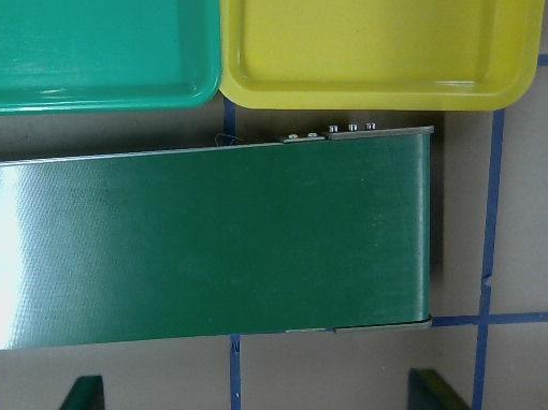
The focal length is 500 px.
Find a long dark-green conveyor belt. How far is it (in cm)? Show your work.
Position in the image: (274, 236)
Opposite edges: (144, 152), (156, 337)
Apparent size = √((156 - 144)² + (337 - 152)²) = 185 px
True size ≈ 15.0 cm
Distance = focal length × true size / apparent size = 500 × 15.0 / 185 = 40.5 cm
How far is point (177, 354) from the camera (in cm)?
48.1
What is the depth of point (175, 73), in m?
0.42
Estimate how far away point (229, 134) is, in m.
0.44
